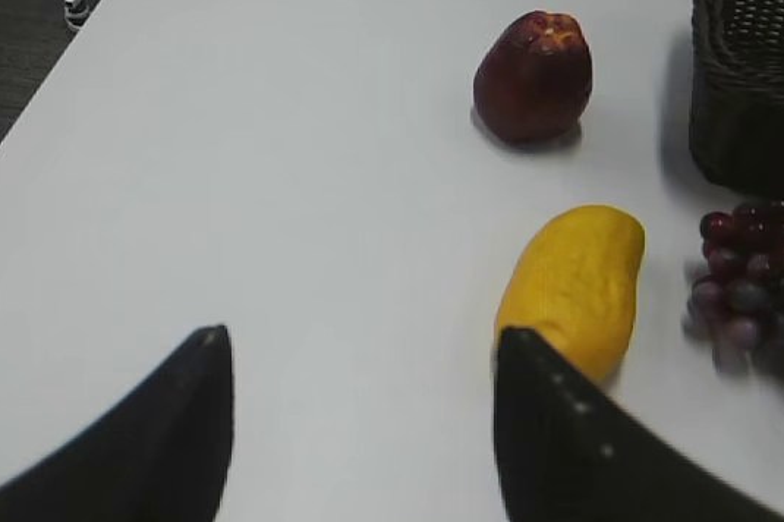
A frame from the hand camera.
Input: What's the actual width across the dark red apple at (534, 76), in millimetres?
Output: Around 70mm.
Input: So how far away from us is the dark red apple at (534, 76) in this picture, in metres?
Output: Around 0.415m.
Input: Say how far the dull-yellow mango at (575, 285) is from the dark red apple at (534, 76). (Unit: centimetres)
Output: Around 13.5cm.
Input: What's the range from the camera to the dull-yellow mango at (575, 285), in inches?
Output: Around 13.2in.
